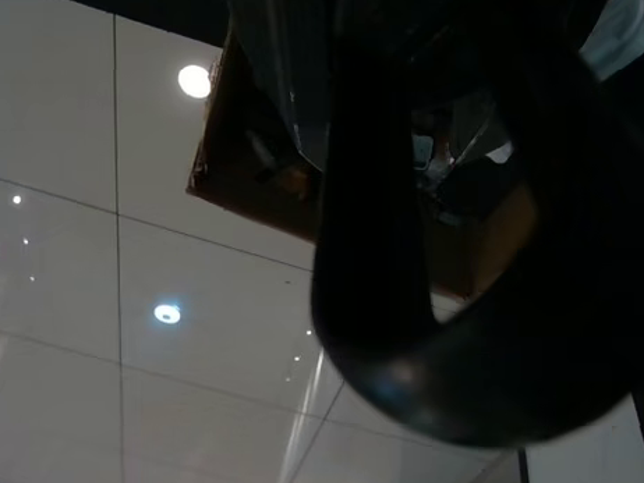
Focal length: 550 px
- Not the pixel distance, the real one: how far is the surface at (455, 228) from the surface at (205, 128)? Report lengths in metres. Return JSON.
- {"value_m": 0.400}
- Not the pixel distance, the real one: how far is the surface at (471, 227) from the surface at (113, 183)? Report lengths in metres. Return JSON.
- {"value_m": 0.576}
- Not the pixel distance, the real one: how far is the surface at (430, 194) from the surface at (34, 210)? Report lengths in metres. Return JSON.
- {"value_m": 0.688}
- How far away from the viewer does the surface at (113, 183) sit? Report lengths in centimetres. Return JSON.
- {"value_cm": 91.1}
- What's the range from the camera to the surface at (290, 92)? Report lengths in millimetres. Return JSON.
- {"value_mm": 68}
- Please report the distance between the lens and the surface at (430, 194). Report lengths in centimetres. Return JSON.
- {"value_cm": 75.7}
